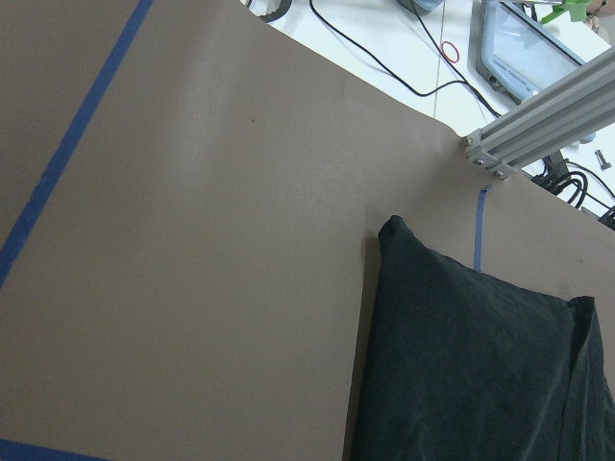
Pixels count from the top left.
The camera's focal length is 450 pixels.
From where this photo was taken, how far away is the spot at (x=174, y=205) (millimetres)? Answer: Approximately 342 millimetres.
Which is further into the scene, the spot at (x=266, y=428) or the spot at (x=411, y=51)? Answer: The spot at (x=411, y=51).
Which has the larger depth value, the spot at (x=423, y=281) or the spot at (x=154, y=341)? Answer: The spot at (x=423, y=281).
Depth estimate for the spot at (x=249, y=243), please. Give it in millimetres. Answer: Approximately 362 millimetres.
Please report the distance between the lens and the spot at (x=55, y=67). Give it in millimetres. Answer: Approximately 331 millimetres.
